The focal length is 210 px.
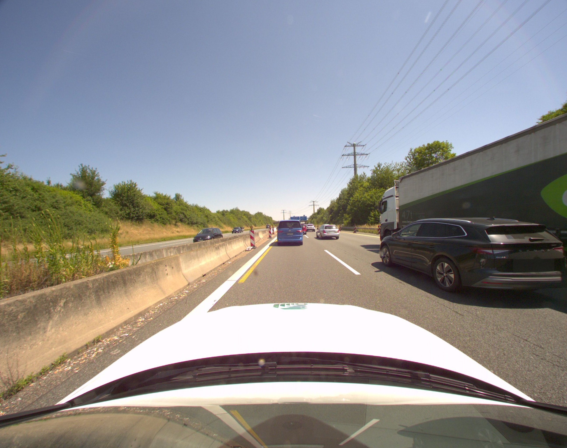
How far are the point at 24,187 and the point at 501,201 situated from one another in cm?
3748

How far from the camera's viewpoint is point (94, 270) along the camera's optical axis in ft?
11.3

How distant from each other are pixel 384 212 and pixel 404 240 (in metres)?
8.13

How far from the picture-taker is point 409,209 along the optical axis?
11.0 m

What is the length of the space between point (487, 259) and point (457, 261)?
0.46m

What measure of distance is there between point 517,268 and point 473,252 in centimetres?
64

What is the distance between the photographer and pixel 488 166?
6646mm

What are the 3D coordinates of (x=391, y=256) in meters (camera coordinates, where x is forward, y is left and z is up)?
(7.01, -3.44, -1.10)

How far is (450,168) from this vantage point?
8167 millimetres

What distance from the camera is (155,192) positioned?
49078 mm

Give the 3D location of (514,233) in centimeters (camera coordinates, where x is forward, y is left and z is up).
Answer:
(385, -411, -20)

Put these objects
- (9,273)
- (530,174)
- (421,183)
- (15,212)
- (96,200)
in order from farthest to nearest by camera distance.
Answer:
(96,200) → (15,212) → (421,183) → (530,174) → (9,273)

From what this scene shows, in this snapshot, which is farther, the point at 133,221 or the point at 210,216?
the point at 210,216

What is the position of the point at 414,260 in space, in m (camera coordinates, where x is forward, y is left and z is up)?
(5.69, -3.42, -0.99)

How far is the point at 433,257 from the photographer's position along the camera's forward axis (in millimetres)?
5085

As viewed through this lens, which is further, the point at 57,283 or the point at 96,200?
the point at 96,200

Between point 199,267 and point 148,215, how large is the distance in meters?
44.8

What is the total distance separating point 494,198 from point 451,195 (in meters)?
1.76

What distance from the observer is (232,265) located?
26.1 ft

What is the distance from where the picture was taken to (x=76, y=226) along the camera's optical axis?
24551 millimetres

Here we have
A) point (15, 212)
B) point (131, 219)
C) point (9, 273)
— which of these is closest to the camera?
point (9, 273)

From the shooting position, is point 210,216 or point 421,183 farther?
point 210,216

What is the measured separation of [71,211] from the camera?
83.5 ft
